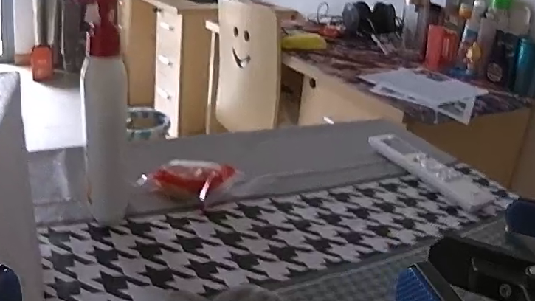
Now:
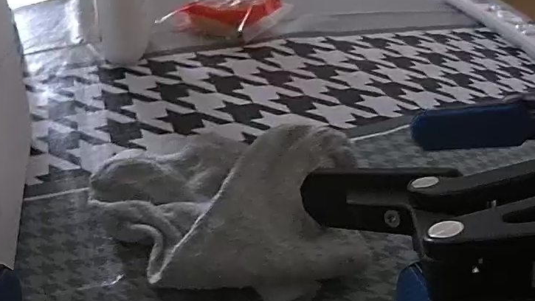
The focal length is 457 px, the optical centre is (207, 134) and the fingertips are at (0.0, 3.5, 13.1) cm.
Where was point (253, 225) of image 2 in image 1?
out of view
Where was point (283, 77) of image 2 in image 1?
[235, 237]
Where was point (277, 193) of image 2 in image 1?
out of view
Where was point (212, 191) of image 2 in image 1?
out of view
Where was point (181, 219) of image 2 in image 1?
out of view
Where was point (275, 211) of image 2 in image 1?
out of view
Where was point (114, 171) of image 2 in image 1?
out of view
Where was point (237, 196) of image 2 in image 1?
out of view
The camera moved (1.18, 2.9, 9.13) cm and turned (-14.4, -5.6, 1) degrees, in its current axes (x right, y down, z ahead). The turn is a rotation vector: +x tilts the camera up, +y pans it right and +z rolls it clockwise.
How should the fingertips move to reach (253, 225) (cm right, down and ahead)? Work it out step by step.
In image 1: out of view, so can't triangulate
Estimated depth ≈ 17.0 cm
Right of the camera = (x − centre x) × depth ÷ focal length = (253 − 207) × 17.0 ÷ 457 = 1.7 cm
Down from the camera = (y − centre y) × depth ÷ focal length = (225 − 134) × 17.0 ÷ 457 = 3.4 cm
Offset = (right, down, depth) − fingertips = (1.7, 3.4, 17.0) − (0.0, 3.5, 13.1) = (1.7, -0.1, 3.9) cm
Between the fingers? no
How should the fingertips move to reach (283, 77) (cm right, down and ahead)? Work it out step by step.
In image 1: (235, 237)
Lens distortion: too large to triangulate
Estimated depth ≈ 30.9 cm
Right of the camera = (x − centre x) × depth ÷ focal length = (283 − 207) × 30.9 ÷ 457 = 5.1 cm
Down from the camera = (y − centre y) × depth ÷ focal length = (77 − 134) × 30.9 ÷ 457 = -3.9 cm
Offset = (right, down, depth) − fingertips = (5.1, -3.9, 30.9) − (0.0, 3.5, 13.1) = (5.1, -7.4, 17.8) cm
Between the fingers? no
